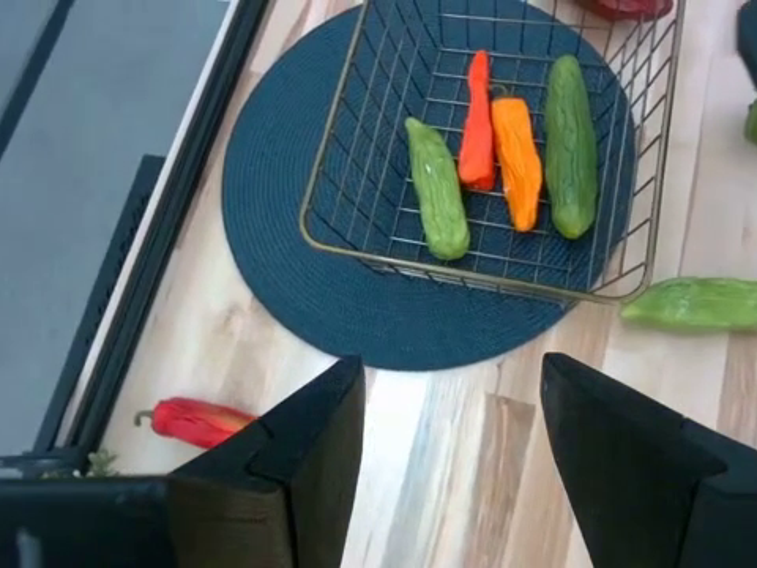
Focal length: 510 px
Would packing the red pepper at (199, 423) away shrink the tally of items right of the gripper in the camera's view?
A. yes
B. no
B.

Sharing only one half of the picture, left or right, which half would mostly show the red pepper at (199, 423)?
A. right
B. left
B.

